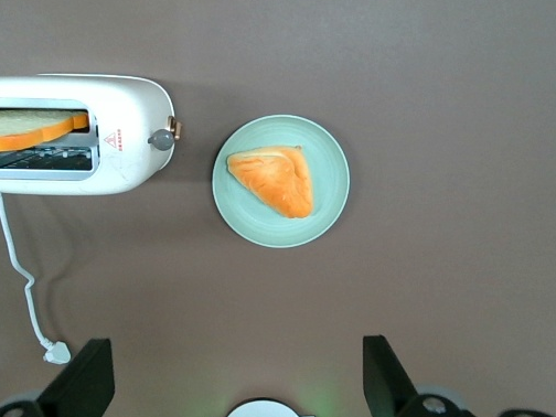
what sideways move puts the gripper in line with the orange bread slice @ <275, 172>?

17 millimetres right, approximately.

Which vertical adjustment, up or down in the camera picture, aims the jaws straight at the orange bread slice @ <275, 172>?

Nudge it up.

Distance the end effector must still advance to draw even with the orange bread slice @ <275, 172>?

The orange bread slice @ <275, 172>: 442 millimetres.

